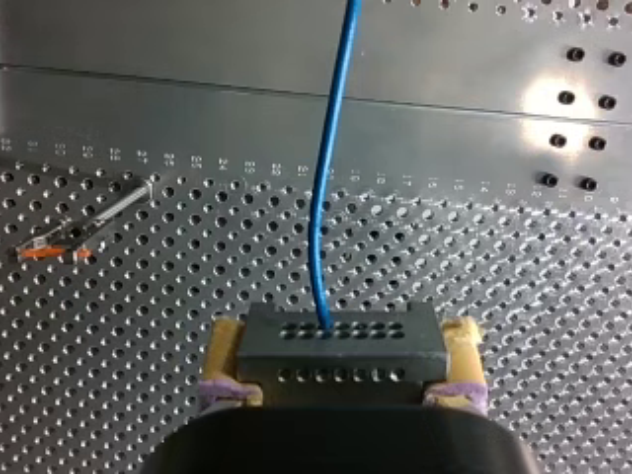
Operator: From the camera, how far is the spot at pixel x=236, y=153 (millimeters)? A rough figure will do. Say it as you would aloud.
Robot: four hundred forty-eight millimetres
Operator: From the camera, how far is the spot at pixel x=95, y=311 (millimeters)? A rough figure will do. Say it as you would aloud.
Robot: four hundred eighty-six millimetres
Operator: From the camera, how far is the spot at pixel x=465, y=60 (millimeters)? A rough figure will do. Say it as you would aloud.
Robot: four hundred twenty-six millimetres
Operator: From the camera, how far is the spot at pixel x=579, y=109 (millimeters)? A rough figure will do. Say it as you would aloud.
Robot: four hundred thirty-three millimetres
